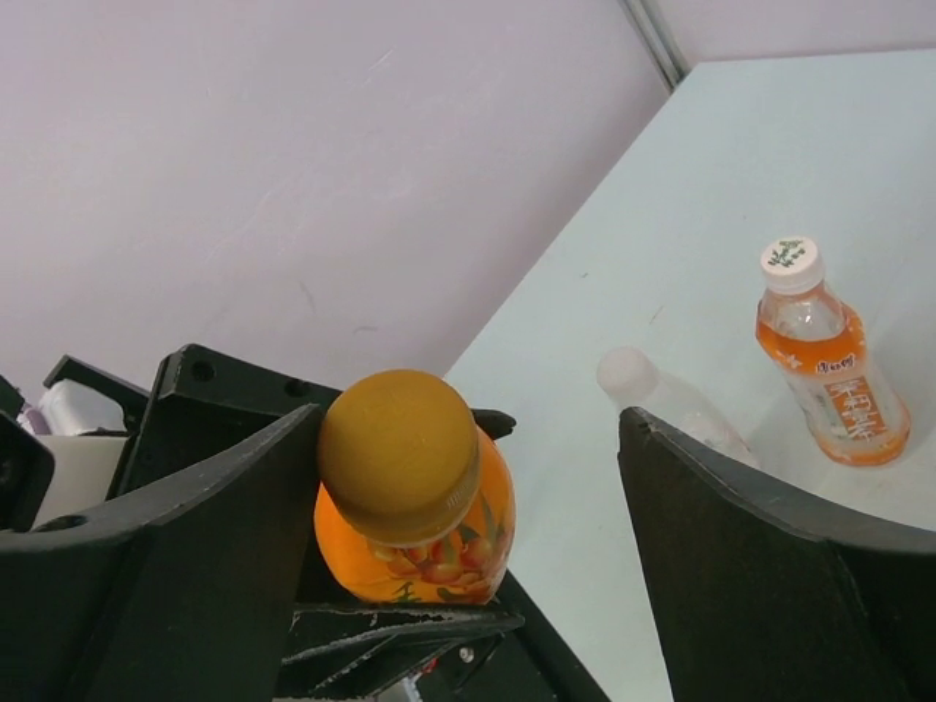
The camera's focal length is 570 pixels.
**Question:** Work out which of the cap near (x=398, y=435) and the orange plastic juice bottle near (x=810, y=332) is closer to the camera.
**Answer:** the cap

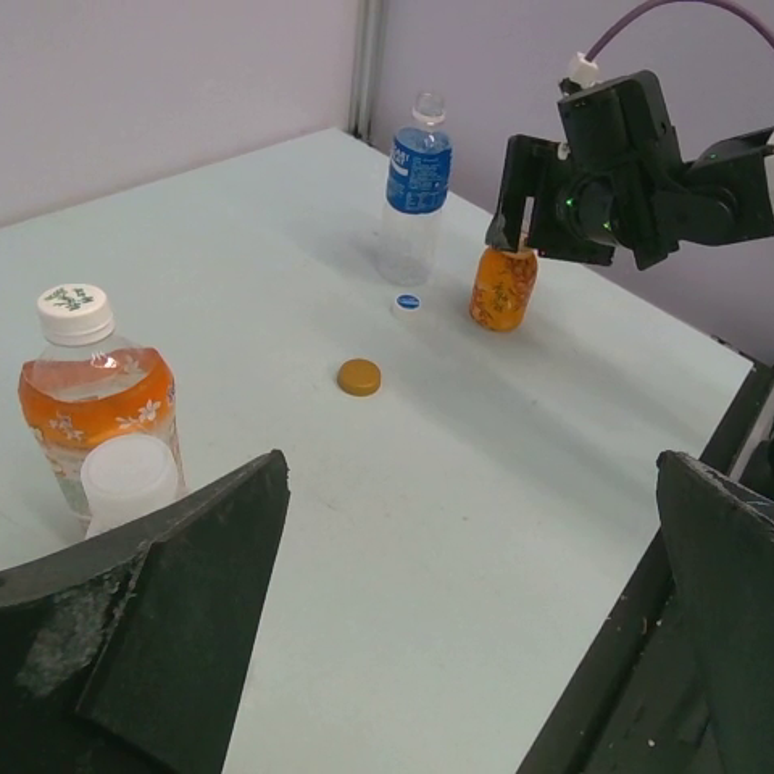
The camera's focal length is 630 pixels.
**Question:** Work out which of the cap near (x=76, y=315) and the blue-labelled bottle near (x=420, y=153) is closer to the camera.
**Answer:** the cap

